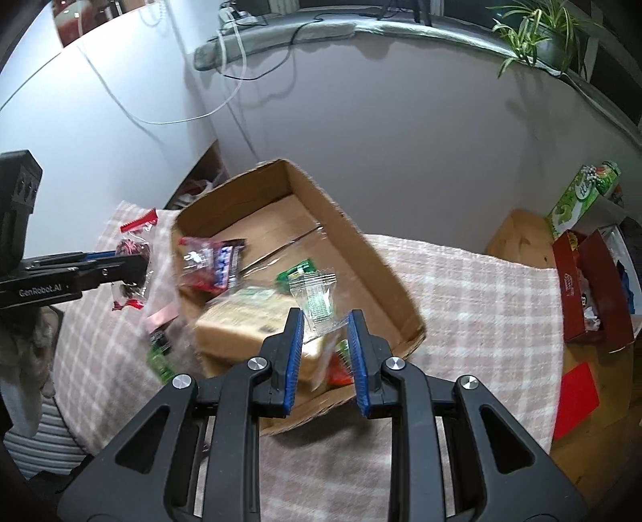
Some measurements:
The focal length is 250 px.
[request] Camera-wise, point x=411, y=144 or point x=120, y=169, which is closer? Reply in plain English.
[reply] Of point x=411, y=144 and point x=120, y=169, nearest the camera position is point x=120, y=169.
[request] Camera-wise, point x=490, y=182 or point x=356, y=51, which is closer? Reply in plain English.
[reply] Of point x=490, y=182 and point x=356, y=51, nearest the camera position is point x=356, y=51.
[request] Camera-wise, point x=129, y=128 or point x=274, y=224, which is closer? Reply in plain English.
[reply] Of point x=129, y=128 and point x=274, y=224, nearest the camera position is point x=274, y=224.
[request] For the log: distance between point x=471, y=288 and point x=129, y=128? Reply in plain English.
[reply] The distance from point x=471, y=288 to point x=129, y=128 is 698 millimetres.
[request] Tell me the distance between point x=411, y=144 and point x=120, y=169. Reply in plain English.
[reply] Point x=120, y=169 lies at a distance from point x=411, y=144 of about 698 millimetres.
